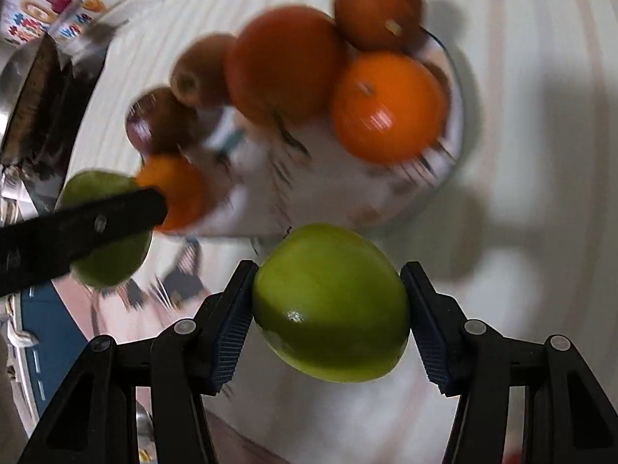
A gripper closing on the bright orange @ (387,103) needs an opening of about 5.8 cm.
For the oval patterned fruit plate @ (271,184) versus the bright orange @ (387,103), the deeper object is the oval patterned fruit plate.
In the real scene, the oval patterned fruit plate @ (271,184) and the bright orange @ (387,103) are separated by 10.7 cm, point to point.
